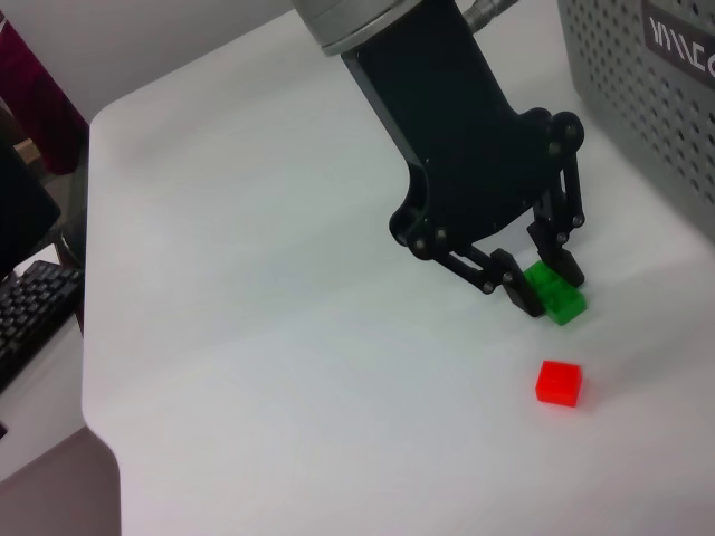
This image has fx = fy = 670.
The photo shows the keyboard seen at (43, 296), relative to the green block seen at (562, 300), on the left.
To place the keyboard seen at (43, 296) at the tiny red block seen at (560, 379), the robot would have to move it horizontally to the right in the image.
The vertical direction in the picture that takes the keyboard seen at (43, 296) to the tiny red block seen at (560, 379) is down.
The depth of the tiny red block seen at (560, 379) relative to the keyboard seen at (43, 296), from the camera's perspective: closer.
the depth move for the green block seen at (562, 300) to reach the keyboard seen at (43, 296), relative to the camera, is farther
